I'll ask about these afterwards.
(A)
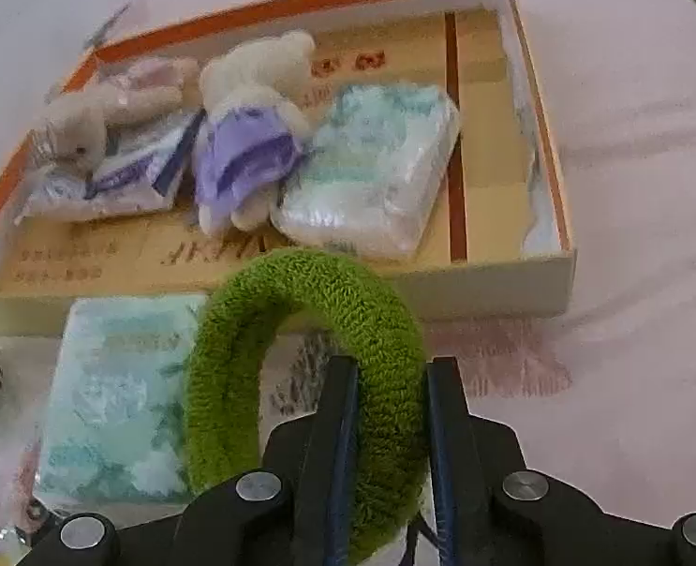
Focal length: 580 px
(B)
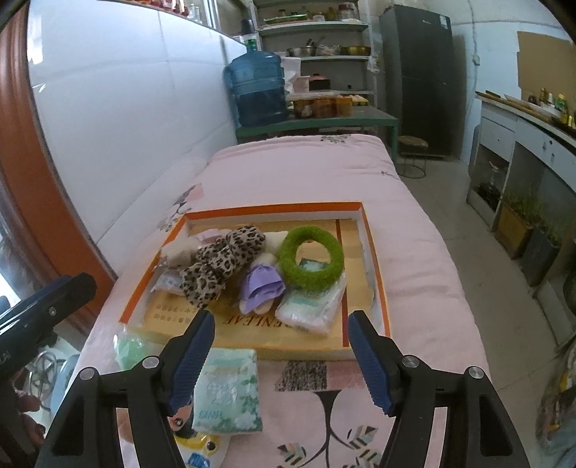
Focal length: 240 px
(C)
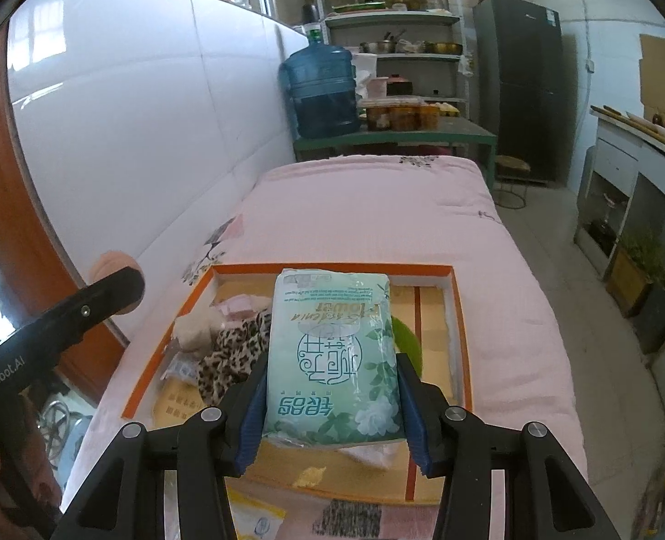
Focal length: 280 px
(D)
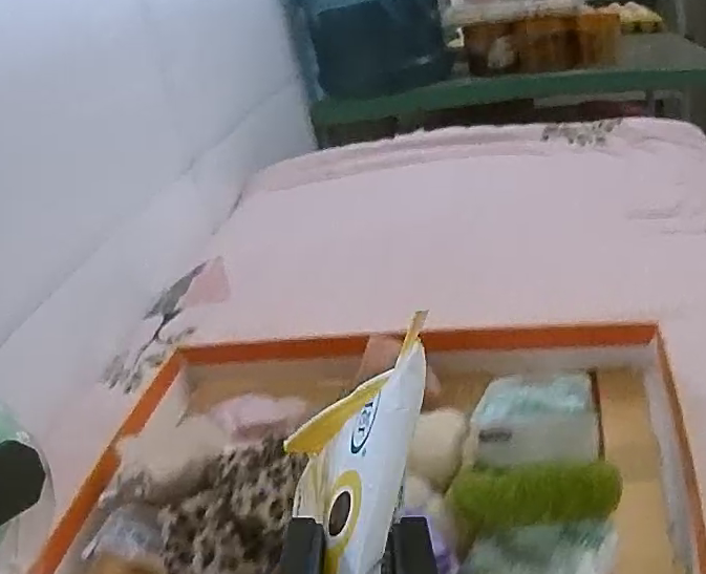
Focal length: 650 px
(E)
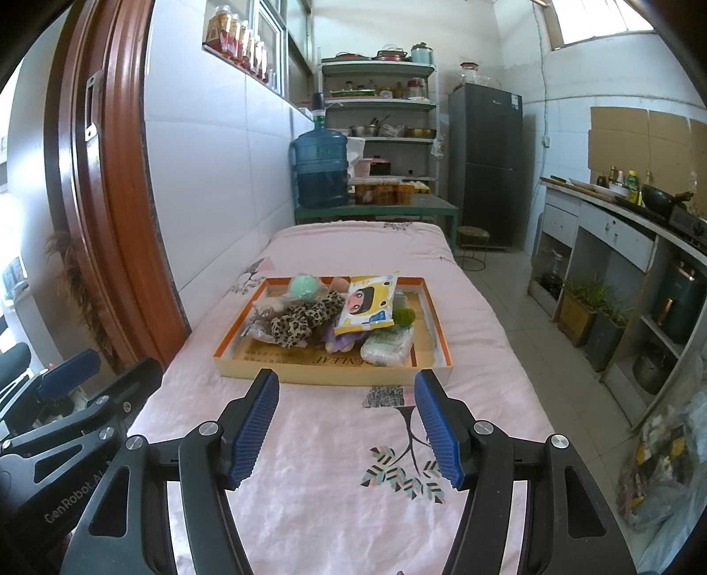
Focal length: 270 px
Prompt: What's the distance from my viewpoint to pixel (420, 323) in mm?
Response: About 414 mm from the camera.

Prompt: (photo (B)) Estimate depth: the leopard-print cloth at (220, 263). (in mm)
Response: Close to 245 mm.

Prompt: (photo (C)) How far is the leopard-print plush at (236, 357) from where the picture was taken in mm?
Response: Close to 200 mm.

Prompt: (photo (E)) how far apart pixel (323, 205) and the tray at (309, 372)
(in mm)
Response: Just about 1141 mm.

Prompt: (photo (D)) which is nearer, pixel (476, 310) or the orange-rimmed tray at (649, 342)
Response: That would be the orange-rimmed tray at (649, 342).

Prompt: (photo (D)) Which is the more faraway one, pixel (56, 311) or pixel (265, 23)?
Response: My answer is pixel (265, 23).

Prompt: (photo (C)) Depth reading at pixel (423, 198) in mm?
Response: It's about 481 mm away.

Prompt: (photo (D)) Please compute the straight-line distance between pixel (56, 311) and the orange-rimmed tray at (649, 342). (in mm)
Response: Roughly 425 mm in a straight line.

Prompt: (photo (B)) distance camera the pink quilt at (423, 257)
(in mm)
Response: It's 288 mm away.

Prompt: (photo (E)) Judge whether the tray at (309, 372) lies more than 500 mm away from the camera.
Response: nope

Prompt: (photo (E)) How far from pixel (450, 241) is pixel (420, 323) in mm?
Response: Around 1105 mm.

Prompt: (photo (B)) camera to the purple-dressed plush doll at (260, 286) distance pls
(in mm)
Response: Depth: 230 mm.

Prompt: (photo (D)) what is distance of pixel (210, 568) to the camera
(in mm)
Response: 225 mm.

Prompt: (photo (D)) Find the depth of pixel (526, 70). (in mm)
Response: Somewhere near 1111 mm.

